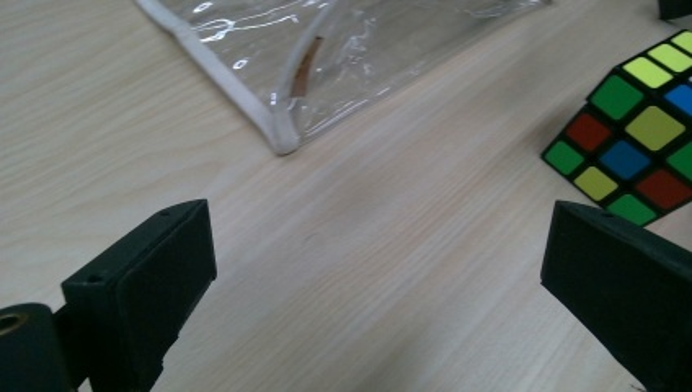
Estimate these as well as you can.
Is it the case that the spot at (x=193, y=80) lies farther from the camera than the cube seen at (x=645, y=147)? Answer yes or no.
yes

